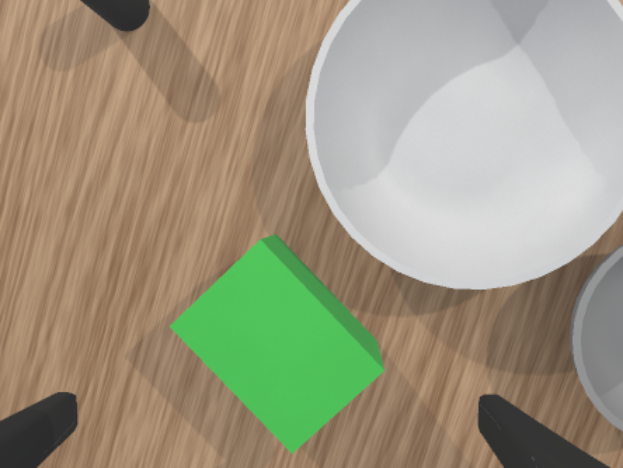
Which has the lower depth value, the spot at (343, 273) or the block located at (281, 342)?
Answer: It's the block located at (281, 342).
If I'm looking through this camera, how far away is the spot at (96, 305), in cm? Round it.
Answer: It's 20 cm away.
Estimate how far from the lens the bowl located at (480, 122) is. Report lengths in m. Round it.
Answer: Somewhere near 0.18 m.
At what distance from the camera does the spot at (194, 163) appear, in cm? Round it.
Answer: 19 cm, roughly.
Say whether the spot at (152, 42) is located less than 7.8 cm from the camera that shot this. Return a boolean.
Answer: False
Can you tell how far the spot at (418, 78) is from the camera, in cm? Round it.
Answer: Close to 18 cm.
